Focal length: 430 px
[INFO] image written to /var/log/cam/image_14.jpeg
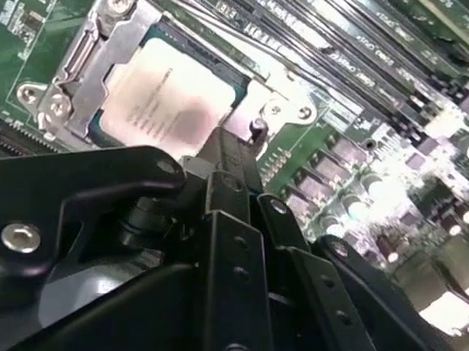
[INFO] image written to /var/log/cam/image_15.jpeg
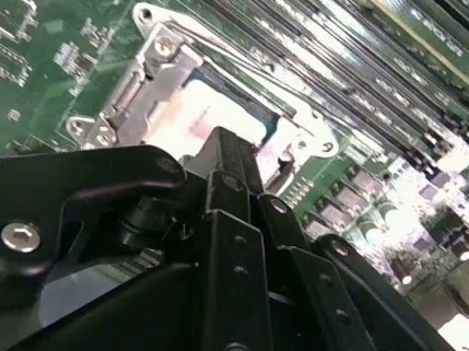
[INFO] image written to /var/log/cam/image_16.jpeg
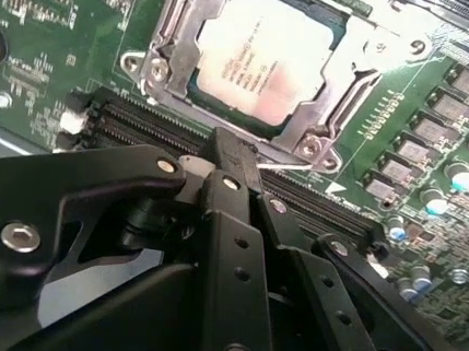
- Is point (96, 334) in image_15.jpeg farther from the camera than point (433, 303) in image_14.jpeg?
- no
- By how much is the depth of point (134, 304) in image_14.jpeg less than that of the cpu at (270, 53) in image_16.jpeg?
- 3.5 in
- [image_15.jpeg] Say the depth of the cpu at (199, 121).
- 7.1 in
